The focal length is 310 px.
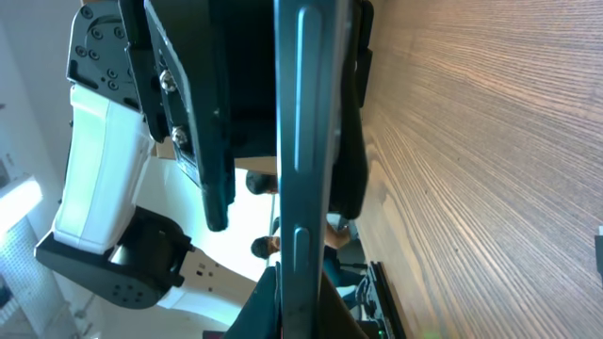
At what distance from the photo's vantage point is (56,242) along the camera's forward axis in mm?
293

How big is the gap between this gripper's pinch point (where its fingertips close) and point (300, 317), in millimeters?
27

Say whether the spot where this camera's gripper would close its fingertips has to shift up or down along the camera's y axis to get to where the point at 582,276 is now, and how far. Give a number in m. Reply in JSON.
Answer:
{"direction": "down", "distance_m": 0.037}

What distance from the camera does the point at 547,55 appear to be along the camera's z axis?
0.808 feet

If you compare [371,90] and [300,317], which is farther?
[371,90]

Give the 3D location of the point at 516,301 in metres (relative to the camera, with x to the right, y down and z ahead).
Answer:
(0.183, 0.112, 0.254)

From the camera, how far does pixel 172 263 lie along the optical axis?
1.166 feet

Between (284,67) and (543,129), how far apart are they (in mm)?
283

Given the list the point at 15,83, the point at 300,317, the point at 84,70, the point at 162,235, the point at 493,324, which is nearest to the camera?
the point at 300,317

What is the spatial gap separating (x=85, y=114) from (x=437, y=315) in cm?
42.0

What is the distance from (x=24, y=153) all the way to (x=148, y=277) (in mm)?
2923

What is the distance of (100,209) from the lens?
0.276 m

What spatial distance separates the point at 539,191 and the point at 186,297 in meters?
0.364

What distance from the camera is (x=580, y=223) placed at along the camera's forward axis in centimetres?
20.7

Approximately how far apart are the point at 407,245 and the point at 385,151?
0.676 ft

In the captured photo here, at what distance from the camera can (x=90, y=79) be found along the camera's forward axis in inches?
7.93

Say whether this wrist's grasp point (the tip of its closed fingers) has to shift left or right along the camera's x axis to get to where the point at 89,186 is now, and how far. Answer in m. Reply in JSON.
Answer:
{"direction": "left", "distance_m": 0.180}

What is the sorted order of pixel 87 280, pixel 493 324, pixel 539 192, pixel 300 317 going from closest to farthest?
pixel 300 317 → pixel 539 192 → pixel 493 324 → pixel 87 280

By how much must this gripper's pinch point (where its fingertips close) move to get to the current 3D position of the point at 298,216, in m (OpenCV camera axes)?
(0.000, -0.026, -0.039)

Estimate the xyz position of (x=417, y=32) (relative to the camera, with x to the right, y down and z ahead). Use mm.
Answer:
(199, -227, 506)

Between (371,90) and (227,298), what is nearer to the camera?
(227,298)

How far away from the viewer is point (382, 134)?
0.639 m

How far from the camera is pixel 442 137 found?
15.73 inches

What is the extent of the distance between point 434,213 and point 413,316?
0.513ft

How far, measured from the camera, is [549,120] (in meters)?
0.238

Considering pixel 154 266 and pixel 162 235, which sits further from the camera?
pixel 162 235

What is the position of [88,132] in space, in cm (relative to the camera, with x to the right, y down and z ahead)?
(-16.1, -2.8, 23.2)
